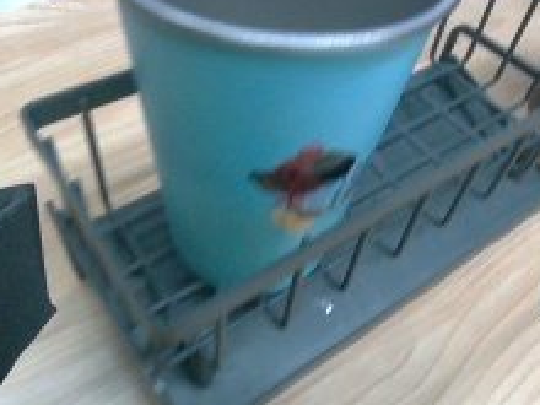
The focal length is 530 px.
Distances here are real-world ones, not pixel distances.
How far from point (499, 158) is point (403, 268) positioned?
0.086 metres

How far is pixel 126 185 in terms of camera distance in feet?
0.902

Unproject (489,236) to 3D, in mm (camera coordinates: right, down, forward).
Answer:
(105, 16, 260)

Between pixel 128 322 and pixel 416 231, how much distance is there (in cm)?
13.4

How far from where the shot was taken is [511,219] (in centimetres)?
26.8

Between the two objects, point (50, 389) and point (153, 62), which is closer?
point (153, 62)

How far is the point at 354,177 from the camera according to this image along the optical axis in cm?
15.3

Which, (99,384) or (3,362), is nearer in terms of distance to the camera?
(3,362)

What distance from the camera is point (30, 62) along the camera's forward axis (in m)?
0.335

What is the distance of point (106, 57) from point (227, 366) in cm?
23.1

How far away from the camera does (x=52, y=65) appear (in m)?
0.335

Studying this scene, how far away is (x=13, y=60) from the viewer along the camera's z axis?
33.5cm

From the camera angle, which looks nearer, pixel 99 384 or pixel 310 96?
pixel 310 96

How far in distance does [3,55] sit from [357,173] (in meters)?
0.287

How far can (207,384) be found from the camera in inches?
7.77

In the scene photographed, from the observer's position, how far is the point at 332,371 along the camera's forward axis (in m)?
0.225

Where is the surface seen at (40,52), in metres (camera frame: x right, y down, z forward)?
(-0.152, -0.099, 0.342)

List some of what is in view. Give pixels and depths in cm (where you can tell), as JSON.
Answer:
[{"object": "wire basket", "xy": [462, 177]}, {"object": "teal cup", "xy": [278, 104], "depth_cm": 11.1}]
